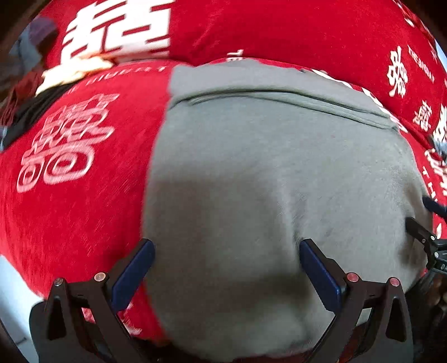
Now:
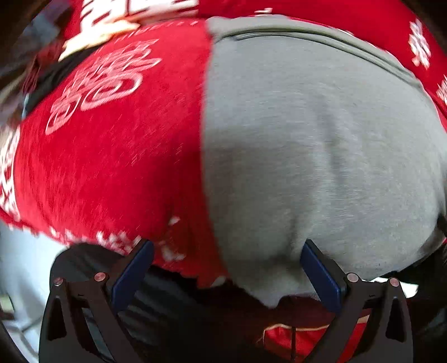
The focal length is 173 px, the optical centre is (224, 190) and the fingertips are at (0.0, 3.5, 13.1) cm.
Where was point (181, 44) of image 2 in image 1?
[140, 104]
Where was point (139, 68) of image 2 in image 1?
[93, 140]
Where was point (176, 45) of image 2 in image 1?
[135, 106]
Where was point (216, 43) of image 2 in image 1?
[170, 110]
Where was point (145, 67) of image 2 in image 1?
[99, 139]
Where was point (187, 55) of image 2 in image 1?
[141, 123]
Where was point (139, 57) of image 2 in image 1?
[96, 121]
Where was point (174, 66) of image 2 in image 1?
[125, 141]
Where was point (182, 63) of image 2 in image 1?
[134, 137]
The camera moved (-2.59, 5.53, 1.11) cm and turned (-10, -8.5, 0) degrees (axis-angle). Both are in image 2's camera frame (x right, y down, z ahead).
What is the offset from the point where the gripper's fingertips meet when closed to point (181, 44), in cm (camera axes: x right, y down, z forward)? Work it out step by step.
In image 1: (140, 104)
Lens distortion: too large to triangulate
Depth by eye ~ 15.0 cm
Right of the camera ~ -5.3 cm
Down from the camera ~ -17.8 cm
From the fingertips = (right, down, depth) - fingertips = (-5.3, -17.8, 15.0) - (0.0, 3.5, 13.1) = (-5.3, -21.3, 1.9) cm
Would the fingertips close on that exact spot? no
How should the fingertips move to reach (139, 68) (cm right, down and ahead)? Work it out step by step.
In image 1: (93, 140)
Lens distortion: too large to triangulate
Depth by eye ~ 13.8 cm
Right of the camera ~ -9.4 cm
Down from the camera ~ -13.4 cm
From the fingertips = (right, down, depth) - fingertips = (-9.4, -13.4, 13.8) - (0.0, 3.5, 13.1) = (-9.4, -16.9, 0.7) cm
Would the fingertips close on that exact spot? no
